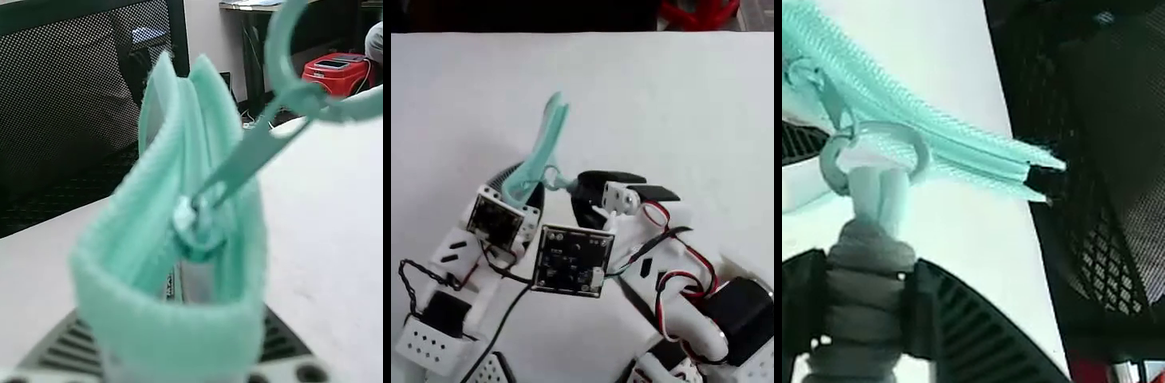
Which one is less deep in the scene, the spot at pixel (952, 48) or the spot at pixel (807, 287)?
the spot at pixel (807, 287)
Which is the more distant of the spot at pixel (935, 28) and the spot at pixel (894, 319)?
the spot at pixel (935, 28)
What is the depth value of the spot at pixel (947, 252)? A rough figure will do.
48 cm
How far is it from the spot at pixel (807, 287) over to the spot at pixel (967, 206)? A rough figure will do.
38 cm
